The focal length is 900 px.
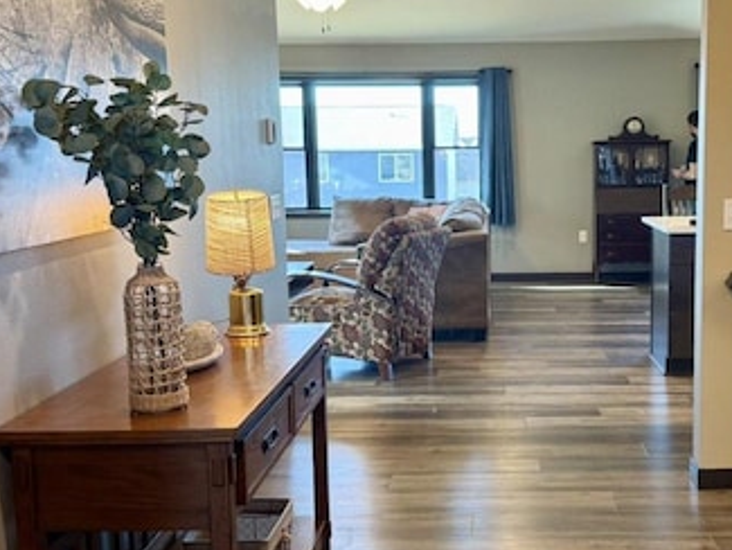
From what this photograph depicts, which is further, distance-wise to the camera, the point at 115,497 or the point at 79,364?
the point at 79,364

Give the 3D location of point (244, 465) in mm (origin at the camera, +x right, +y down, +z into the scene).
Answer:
(-252, 404, 1957)

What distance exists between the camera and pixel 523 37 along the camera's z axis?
9024mm

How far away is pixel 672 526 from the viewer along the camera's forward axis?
3.18 metres

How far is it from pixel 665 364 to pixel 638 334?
1.24 metres

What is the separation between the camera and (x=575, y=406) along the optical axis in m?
4.77

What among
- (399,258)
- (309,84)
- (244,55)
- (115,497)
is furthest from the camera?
(309,84)

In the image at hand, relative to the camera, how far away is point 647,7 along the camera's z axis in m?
7.67

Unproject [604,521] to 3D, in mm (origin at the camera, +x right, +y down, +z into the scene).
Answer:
(886, 916, 3253)

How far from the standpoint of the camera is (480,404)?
4.92 m

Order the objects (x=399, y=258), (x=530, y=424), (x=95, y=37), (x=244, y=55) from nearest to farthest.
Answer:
(x=95, y=37), (x=244, y=55), (x=530, y=424), (x=399, y=258)

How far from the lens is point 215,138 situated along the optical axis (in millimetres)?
3279

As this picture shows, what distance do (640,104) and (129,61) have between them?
7550 millimetres

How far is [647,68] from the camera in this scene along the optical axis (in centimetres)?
909

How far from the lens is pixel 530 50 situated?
923 centimetres

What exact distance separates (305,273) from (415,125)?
4131mm

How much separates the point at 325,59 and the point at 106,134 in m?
7.89

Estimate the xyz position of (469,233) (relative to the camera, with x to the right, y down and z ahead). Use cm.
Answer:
(76, -30, 653)

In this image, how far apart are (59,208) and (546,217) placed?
25.2 feet

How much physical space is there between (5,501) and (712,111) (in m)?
2.70

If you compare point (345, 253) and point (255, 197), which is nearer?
point (255, 197)

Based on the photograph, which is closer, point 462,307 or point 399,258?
point 399,258

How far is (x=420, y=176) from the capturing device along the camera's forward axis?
9706 mm
